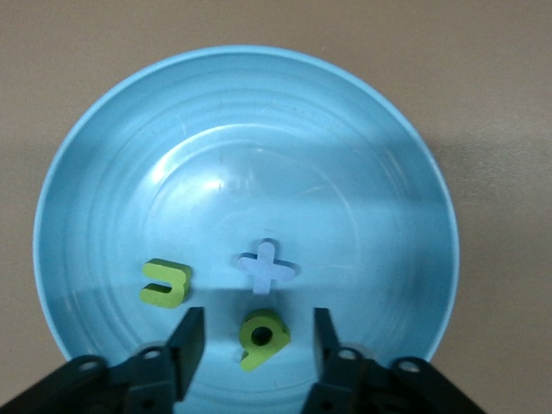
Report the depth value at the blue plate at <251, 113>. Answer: about 16.2 centimeters
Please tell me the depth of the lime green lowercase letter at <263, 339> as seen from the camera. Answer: about 18.0 centimeters
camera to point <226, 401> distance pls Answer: about 18.1 centimeters
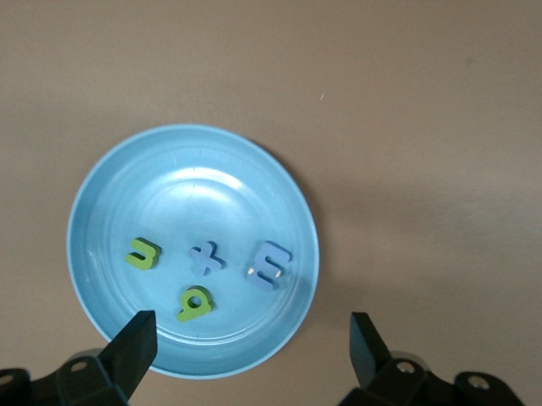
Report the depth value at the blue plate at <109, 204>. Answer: about 26.7 centimeters
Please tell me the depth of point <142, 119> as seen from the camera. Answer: about 27.1 centimeters
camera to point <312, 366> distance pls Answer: about 27.7 centimeters
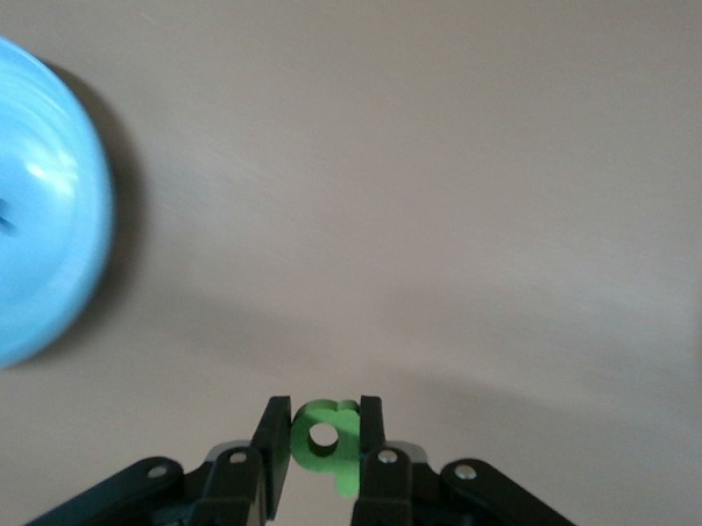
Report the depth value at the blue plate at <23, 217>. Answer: about 27.6 centimeters
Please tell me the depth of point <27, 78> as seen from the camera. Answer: about 26.3 centimeters
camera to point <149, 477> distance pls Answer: about 10.6 centimeters
